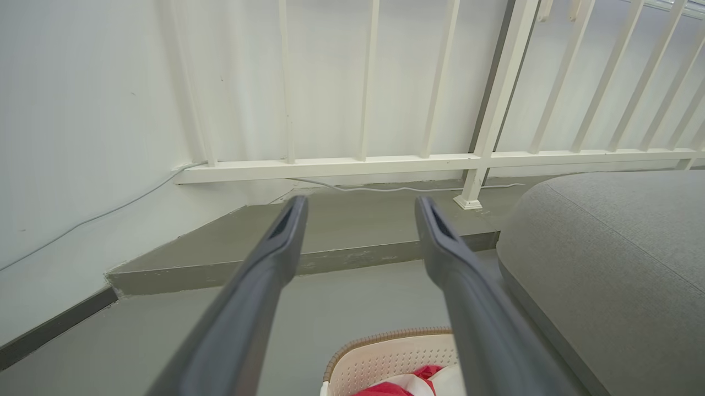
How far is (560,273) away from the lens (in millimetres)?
489

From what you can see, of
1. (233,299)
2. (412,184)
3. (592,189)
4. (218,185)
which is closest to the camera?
(233,299)

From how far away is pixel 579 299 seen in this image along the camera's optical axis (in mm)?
454

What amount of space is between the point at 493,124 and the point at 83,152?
976 millimetres

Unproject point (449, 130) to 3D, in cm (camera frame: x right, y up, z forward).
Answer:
(38.6, 23.5, 106.5)

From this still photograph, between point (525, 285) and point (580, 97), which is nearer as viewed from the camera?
point (525, 285)

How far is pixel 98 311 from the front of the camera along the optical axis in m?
0.585

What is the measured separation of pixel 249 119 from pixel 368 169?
36.7cm

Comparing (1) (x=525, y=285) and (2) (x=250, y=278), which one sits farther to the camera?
(1) (x=525, y=285)

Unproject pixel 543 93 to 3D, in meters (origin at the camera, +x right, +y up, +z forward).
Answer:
(0.699, 0.350, 0.960)

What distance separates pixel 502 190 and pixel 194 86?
1060 millimetres

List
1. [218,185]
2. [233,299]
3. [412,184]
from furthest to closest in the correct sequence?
[412,184], [218,185], [233,299]

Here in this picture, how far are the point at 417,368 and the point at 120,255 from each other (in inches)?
26.67

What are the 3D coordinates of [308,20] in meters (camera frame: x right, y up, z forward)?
(-0.124, 0.493, 0.775)

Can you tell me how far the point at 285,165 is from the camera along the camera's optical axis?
0.706m

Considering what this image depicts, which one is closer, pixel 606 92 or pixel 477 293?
pixel 477 293

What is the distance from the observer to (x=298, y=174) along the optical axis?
71.9cm

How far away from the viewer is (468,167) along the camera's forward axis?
841 mm

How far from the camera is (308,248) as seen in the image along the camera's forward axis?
69.5 centimetres

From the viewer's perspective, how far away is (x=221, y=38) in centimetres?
63.6

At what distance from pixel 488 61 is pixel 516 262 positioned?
0.741m

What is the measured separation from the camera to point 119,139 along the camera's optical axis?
52.2 cm

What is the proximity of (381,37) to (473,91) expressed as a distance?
0.420 metres
